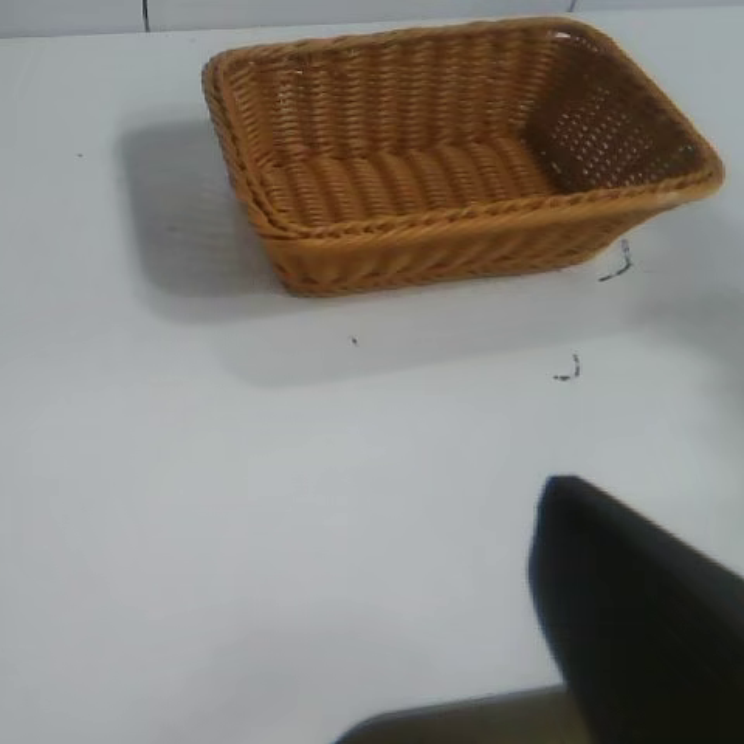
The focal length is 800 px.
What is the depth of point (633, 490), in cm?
39.4
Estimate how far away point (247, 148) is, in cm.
44.6
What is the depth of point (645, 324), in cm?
46.1
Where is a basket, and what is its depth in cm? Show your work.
Pixel: (450, 250)
Edge pixels: (230, 178), (693, 124)
Span in pixels = √((693 − 230)² + (178 − 124)²) = 466 px
Real span ≈ 25.6 cm
Depth = focal length × real span / span in pixels = 800 × 25.6 / 466 = 43.9 cm
